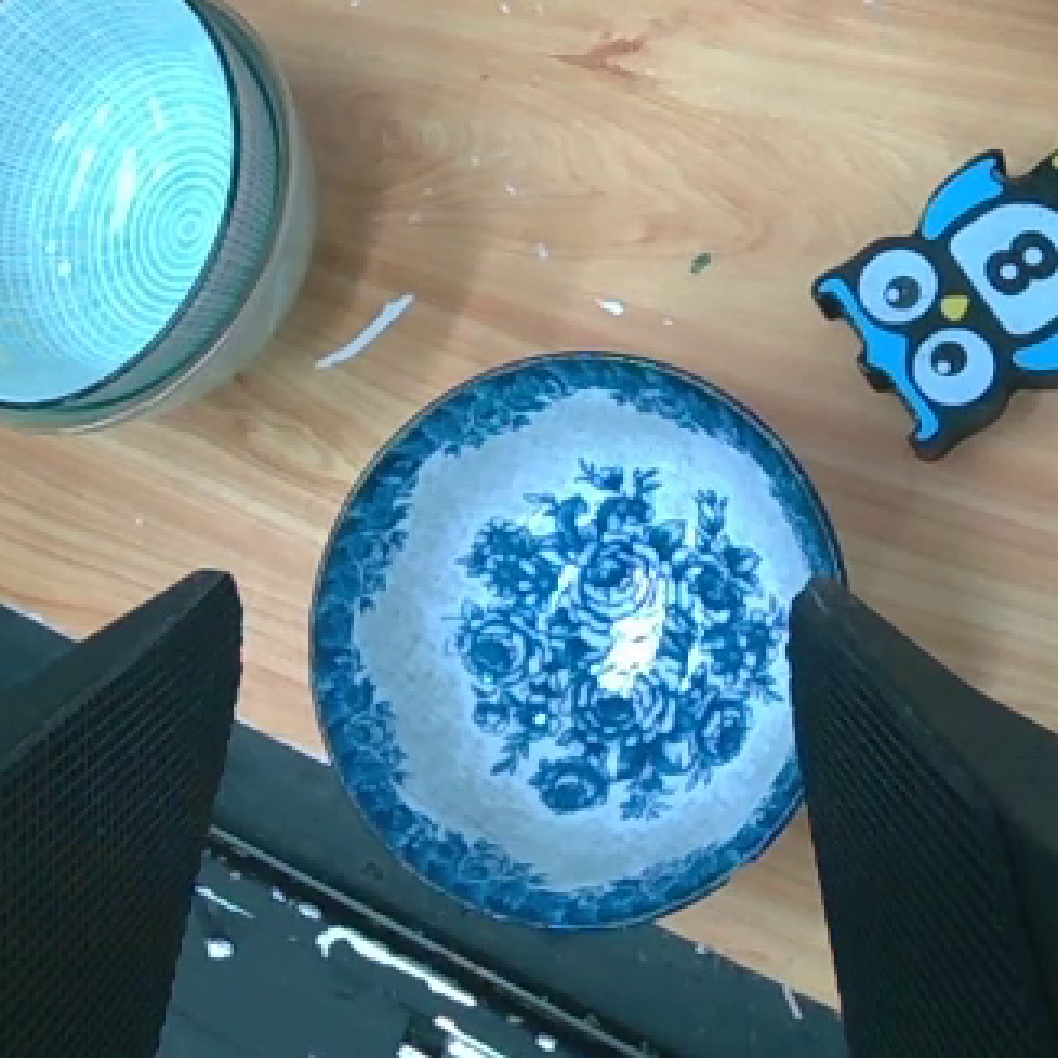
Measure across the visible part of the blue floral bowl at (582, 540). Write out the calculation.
Real size ≈ 11.9 cm
Edge pixels: (518, 920), (616, 353)
Size in pixels = sqrt((616 - 518)^2 + (920 - 353)^2) = 575 px
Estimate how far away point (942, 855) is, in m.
0.087
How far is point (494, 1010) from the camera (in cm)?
33.9
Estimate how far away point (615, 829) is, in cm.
31.1
